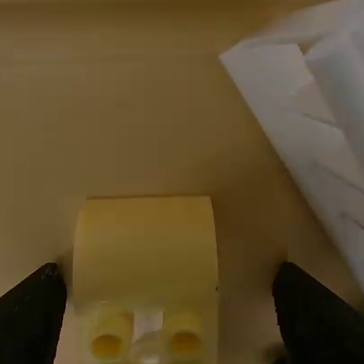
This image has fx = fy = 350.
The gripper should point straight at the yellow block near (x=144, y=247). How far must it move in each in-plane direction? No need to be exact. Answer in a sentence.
The in-plane displacement between the gripper axis and the yellow block near (x=144, y=247) amounts to 1 cm to the left and 2 cm up.

